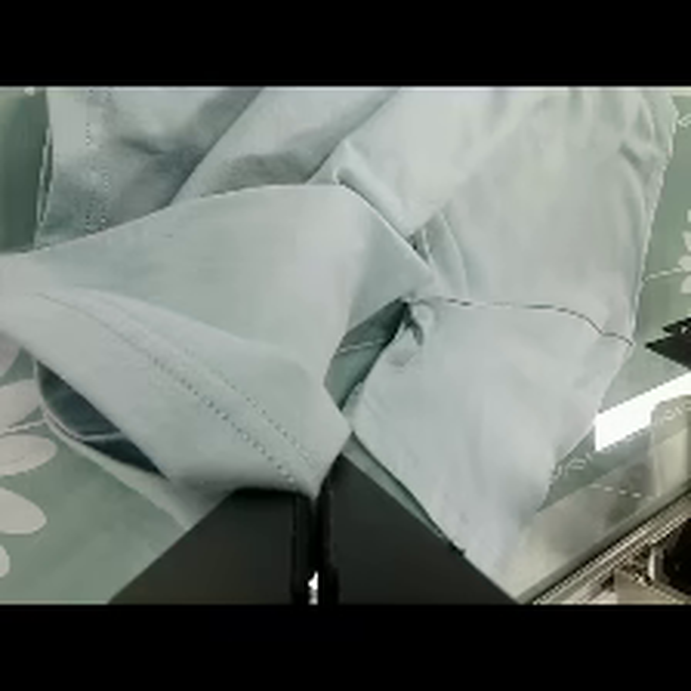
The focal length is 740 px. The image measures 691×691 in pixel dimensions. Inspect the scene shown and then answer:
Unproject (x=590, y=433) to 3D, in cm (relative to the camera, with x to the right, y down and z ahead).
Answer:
(19.4, 5.5, 53.3)

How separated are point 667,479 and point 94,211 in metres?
0.542

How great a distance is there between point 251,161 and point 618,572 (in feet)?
1.513

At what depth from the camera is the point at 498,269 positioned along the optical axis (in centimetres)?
42.4

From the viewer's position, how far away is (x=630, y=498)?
1.926 ft

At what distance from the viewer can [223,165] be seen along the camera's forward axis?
286 millimetres

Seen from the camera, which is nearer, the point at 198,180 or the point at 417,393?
the point at 198,180

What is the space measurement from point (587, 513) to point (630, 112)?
28.5 centimetres

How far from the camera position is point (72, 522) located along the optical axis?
26.7 centimetres

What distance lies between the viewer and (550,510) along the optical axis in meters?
0.514

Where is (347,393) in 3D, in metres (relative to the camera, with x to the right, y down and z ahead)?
(0.012, 0.018, 0.364)

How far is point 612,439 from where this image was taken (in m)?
0.556

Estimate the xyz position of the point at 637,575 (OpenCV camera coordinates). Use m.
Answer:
(0.251, 0.174, 0.591)

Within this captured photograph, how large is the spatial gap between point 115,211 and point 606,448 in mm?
420

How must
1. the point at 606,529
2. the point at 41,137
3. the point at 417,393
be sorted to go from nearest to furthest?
the point at 41,137, the point at 417,393, the point at 606,529

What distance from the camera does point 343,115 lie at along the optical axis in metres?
0.318

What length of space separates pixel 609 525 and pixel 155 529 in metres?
0.408

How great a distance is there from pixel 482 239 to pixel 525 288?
0.179ft

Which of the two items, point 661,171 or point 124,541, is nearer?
point 124,541

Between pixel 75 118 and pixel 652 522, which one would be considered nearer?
pixel 75 118

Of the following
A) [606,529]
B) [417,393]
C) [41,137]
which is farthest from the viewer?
[606,529]

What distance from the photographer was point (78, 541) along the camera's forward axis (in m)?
0.269

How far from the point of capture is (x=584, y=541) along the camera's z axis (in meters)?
0.553
